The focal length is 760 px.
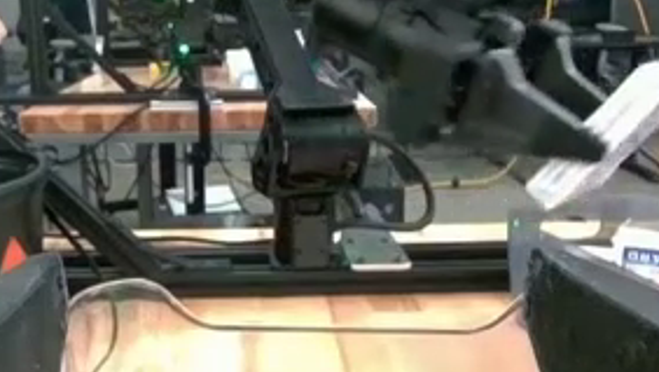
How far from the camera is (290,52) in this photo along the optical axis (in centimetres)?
65.1

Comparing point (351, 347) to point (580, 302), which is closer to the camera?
point (580, 302)

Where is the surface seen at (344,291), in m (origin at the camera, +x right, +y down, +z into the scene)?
(0.010, 0.085, 0.628)

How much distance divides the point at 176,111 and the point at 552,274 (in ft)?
4.902

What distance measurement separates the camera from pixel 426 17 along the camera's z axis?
46.3 centimetres

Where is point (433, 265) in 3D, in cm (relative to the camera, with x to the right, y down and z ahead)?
(8.3, 6.5, 63.9)

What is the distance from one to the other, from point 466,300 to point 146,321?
9.93 inches

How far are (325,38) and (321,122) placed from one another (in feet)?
0.356

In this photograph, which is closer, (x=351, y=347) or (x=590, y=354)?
(x=590, y=354)

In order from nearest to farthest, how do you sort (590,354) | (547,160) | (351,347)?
(590,354)
(547,160)
(351,347)

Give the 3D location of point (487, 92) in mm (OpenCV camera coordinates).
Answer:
(83, -51, 420)

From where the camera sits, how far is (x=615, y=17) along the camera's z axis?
4260 mm

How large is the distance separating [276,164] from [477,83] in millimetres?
227

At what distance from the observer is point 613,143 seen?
0.417 meters

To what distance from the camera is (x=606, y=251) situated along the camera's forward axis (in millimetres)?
497

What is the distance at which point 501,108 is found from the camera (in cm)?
42.1

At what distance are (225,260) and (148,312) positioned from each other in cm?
8.2

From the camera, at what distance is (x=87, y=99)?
5.471 feet

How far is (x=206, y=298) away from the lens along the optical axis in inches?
24.23

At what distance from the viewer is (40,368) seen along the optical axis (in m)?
0.092

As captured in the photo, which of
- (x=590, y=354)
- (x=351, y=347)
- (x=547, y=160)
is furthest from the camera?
(x=351, y=347)

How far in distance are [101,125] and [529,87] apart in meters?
1.287
